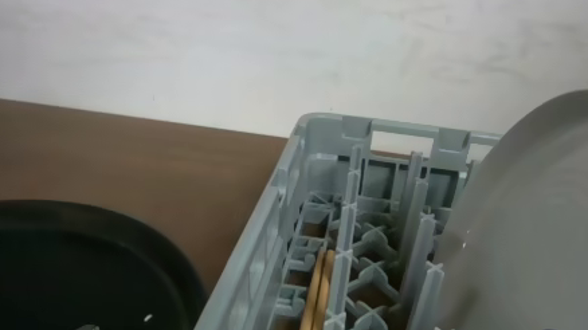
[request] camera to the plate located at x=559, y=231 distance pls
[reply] 234 millimeters
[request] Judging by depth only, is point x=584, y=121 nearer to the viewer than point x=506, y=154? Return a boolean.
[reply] true
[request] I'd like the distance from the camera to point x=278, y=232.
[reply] 317 millimeters
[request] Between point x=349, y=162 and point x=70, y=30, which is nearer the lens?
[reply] point x=349, y=162
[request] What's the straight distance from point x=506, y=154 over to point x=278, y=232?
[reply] 170 millimeters
